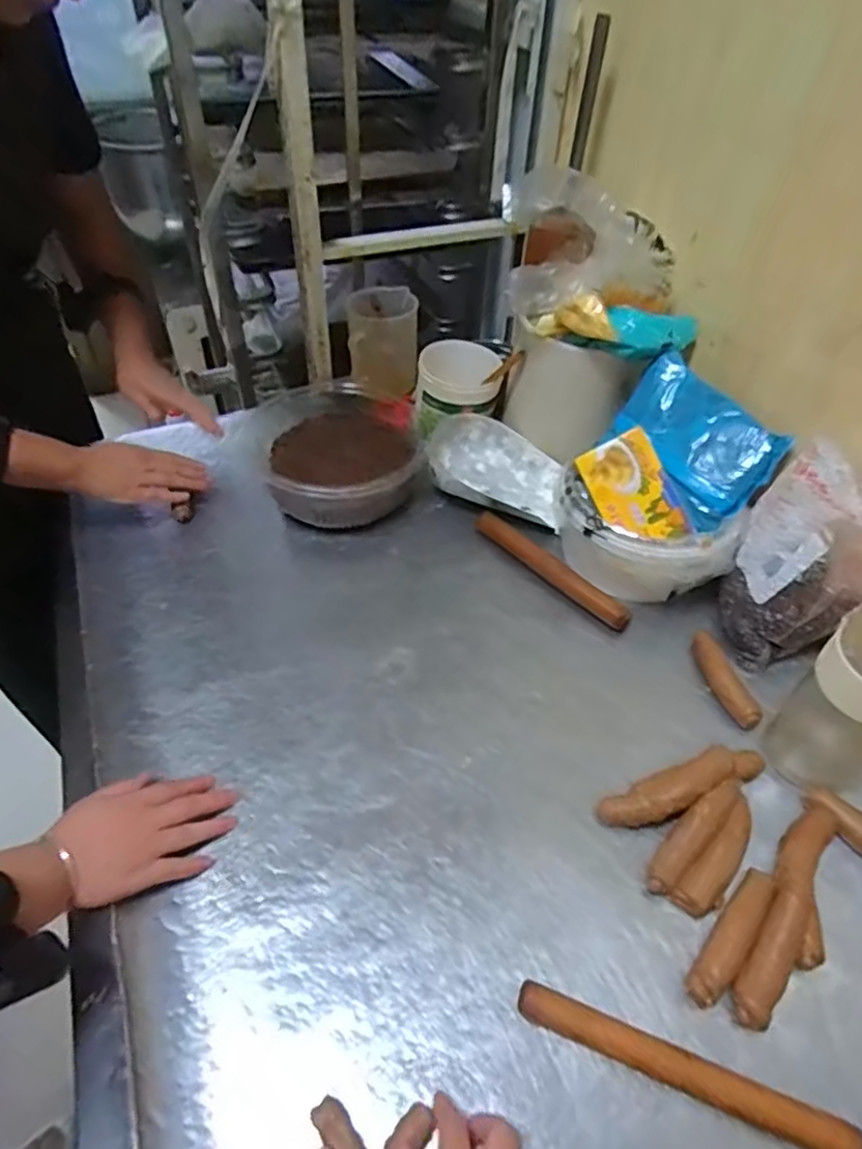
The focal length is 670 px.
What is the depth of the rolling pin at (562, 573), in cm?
83.4
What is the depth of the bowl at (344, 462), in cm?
93.1
